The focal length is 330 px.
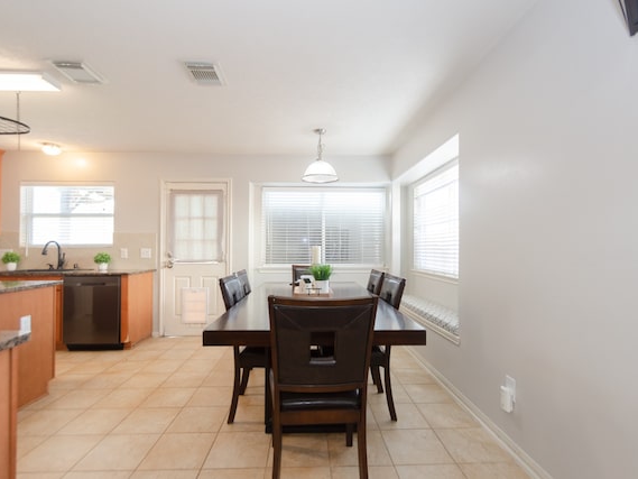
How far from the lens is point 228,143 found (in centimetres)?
401

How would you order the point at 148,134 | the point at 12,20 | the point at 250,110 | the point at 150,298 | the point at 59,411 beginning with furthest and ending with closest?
the point at 150,298, the point at 148,134, the point at 250,110, the point at 59,411, the point at 12,20

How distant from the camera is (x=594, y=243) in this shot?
4.45 feet

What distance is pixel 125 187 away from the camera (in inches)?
173

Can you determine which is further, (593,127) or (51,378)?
(51,378)

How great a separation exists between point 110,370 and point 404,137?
153 inches

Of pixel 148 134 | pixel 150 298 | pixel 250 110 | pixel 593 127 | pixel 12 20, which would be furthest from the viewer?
pixel 150 298

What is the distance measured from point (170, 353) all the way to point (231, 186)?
7.14 feet

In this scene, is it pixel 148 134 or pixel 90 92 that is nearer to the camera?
pixel 90 92

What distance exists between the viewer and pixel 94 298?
372 centimetres

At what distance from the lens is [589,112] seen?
139 cm

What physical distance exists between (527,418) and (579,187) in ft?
3.98

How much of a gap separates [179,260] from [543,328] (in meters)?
4.10

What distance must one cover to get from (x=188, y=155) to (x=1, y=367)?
3750 millimetres

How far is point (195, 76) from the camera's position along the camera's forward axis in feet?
7.98

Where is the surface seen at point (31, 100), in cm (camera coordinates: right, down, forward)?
(-246, -119, 283)

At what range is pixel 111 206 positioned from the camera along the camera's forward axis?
4412 millimetres

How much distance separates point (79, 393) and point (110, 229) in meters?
2.34

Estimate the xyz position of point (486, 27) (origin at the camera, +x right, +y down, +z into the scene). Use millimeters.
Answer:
(950, -1206, 1887)

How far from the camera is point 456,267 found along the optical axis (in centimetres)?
323

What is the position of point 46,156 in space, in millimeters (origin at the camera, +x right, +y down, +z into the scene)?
(-3585, -1092, 4348)

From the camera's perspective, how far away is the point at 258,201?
464cm

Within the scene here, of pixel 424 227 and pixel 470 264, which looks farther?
pixel 424 227
